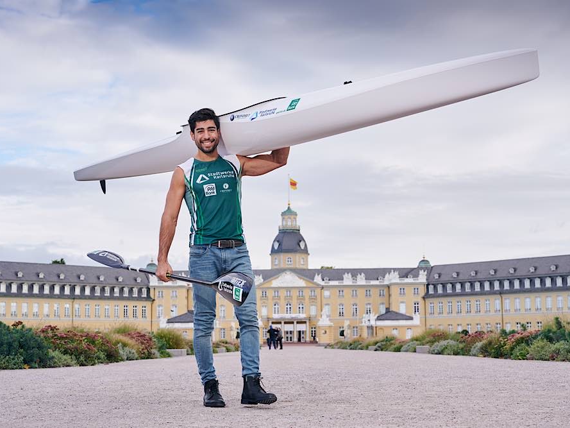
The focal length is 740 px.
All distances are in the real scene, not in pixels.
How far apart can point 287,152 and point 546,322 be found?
13591 millimetres

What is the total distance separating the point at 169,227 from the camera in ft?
20.8

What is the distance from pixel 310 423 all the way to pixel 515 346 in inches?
552

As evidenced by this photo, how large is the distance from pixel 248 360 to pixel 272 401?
1.26ft

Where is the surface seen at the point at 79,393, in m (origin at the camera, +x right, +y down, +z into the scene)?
(-2.13, 1.85, 7.65)

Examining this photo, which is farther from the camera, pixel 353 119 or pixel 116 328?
pixel 116 328

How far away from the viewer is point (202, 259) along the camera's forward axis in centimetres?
618

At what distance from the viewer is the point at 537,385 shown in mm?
7979

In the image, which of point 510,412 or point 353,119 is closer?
point 510,412

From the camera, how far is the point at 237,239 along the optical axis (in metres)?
6.21

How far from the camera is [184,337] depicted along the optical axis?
2661 cm

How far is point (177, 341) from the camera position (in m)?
24.5

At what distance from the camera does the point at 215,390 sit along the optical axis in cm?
606

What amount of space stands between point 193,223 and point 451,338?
810 inches

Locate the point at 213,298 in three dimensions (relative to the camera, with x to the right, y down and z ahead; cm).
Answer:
(-60, 71, 621)

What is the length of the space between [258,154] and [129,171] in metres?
2.55

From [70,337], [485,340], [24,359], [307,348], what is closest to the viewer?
[24,359]

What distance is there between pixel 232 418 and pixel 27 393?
131 inches

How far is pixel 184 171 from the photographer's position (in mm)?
6360

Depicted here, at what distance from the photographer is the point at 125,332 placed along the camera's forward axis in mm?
21893

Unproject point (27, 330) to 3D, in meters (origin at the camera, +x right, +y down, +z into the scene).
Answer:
(-5.09, 2.30, 14.63)

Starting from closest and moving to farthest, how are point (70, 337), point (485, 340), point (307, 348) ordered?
point (70, 337)
point (485, 340)
point (307, 348)
